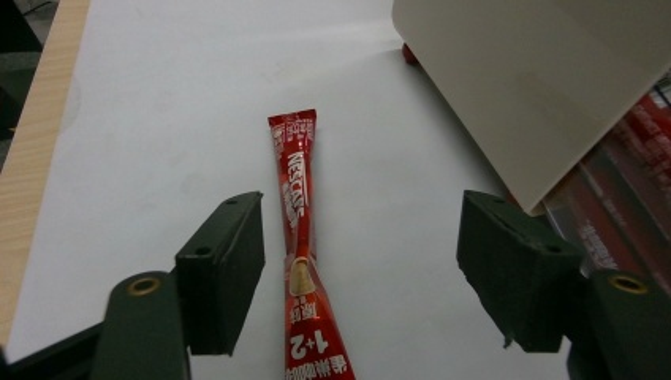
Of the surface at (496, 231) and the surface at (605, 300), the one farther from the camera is the surface at (496, 231).
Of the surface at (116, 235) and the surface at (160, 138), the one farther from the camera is the surface at (160, 138).
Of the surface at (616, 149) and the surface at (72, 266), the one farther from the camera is the surface at (72, 266).
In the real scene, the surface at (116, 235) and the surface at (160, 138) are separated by 60 mm, point to point.
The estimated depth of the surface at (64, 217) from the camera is 159 mm.
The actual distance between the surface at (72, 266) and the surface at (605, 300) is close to 181 mm.
